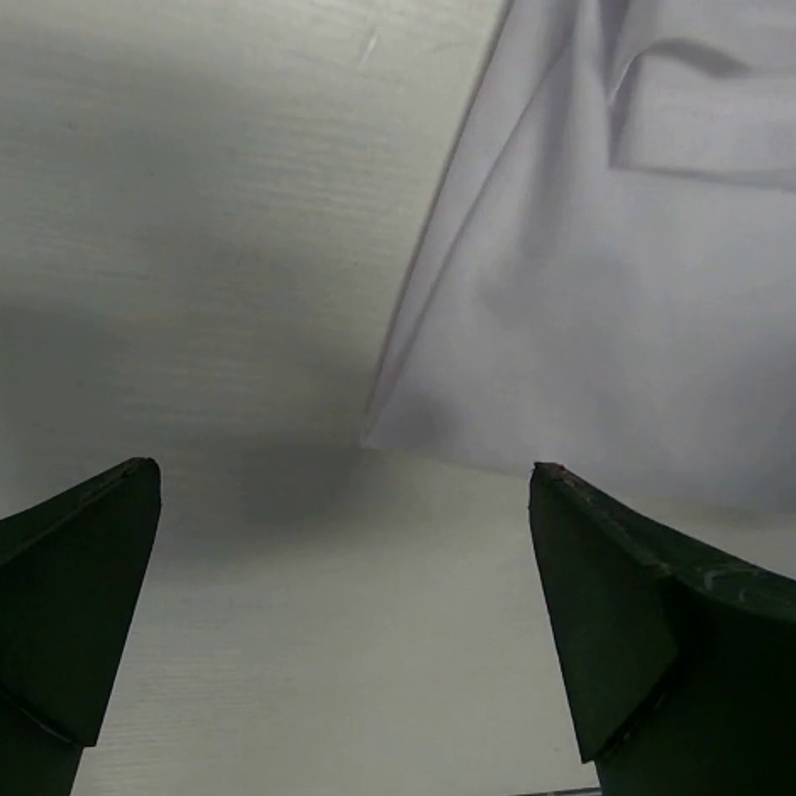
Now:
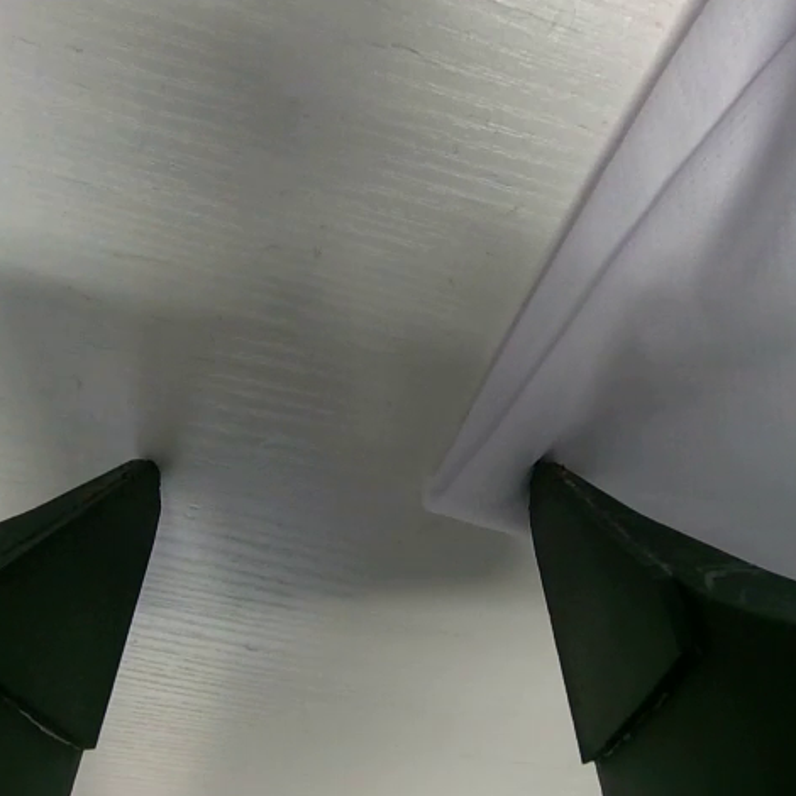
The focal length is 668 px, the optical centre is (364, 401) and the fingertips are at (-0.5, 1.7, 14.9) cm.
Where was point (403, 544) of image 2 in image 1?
[345, 481]
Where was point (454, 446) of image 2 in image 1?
[374, 390]
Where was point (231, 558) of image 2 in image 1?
[192, 520]
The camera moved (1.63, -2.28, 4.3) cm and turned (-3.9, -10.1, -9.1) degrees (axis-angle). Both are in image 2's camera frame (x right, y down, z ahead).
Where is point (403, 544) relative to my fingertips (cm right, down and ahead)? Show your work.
Same point in image 1: (345, 481)
Lens distortion: small
Corrected for the turn = (345, 481) rotated by (3.9, 10.1, 9.1) degrees = (454, 441)
Disparity in y = 441 - 544 = -103 px
Pixels from centre = 441 - 401 = 40 px
Depth = (focal length · move down - pixels from centre · move ahead) / disparity = (668 · (-2.28) - 40 · 4.3) / (-103) = (-1523.04 - 172) / (-103) = -1695.04 / (-103) = 16.5 cm
Right of the camera = (x - centre x) · depth / focal length = (403 - 364) · 16.5 / 668 = 1.0 cm
Down from the camera = (y - centre y) · depth / focal length = (544 - 401) · 16.5 / 668 = 3.5 cm
From the fingertips = (right, down, depth) - fingertips = (1.0, 3.5, 16.5) - (-0.5, 1.7, 14.9) = (1.5, 1.8, 1.6) cm
Would the fingertips close on that exact spot? no
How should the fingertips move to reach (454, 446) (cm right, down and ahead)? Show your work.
Same point in image 1: (374, 390)
Lens distortion: small
Corrected for the turn = (374, 390) rotated by (3.9, 10.1, 9.1) degrees = (498, 355)
Disparity in y = 355 - 446 = -91 px
Pixels from centre = 355 - 401 = -46 px
Depth = (focal length · move down - pixels from centre · move ahead) / disparity = (668 · (-2.28) - (-46) · 4.3) / (-91) = (-1523.04 - (-197.8)) / (-91) = -1325.24 / (-91) = 14.6 cm
Right of the camera = (x - centre x) · depth / focal length = (454 - 364) · 14.6 / 668 = 2.0 cm
Down from the camera = (y - centre y) · depth / focal length = (446 - 401) · 14.6 / 668 = 1.0 cm
From the fingertips = (right, down, depth) - fingertips = (2.0, 1.0, 14.6) - (-0.5, 1.7, 14.9) = (2.5, -0.7, -0.3) cm
Would the fingertips close on that exact spot? maybe
